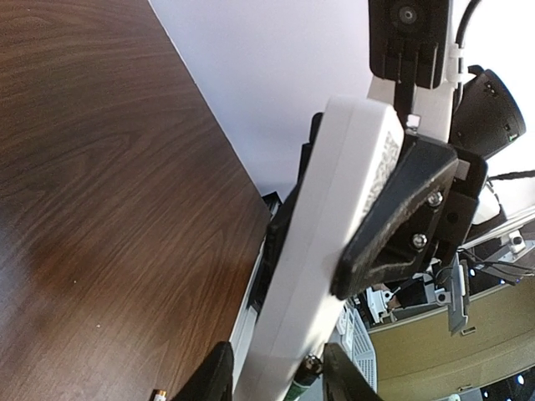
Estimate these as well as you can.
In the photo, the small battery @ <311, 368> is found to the right of the gripper.
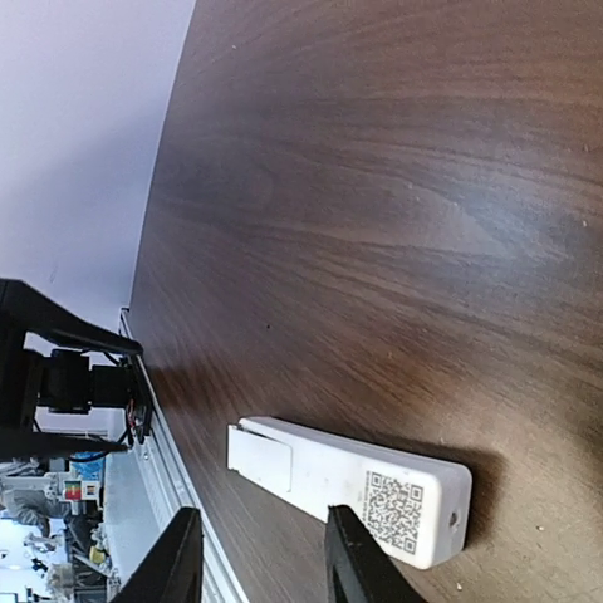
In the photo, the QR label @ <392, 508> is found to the right of the gripper.
